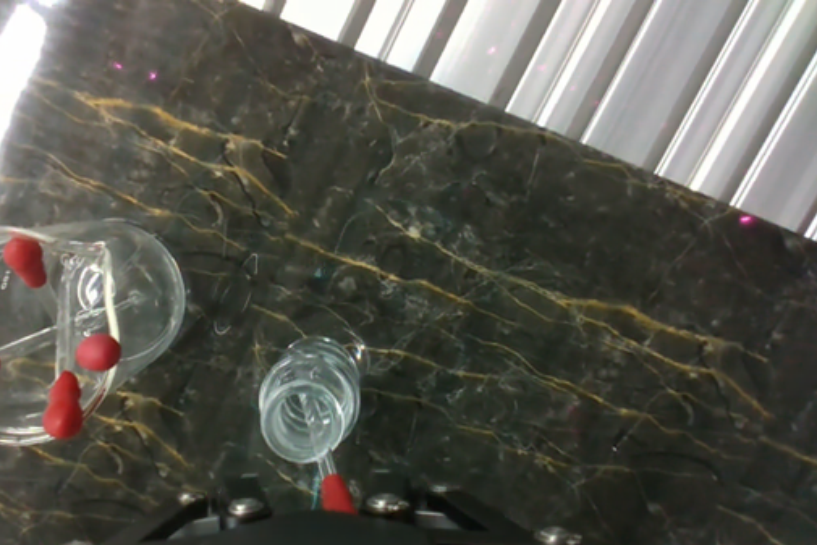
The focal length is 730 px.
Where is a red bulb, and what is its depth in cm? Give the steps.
Position in the image: (99, 353)
Opposite edges: (76, 352), (120, 352)
Apparent span = 120 - 76 = 44 px
Actual span: about 1.5 cm
Depth = focal length * actual span / apparent span = 730 * 1.5 / 44 = 24.9 cm
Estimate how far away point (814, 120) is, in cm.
34.9
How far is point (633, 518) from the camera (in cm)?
37.7
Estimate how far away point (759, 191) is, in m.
0.35
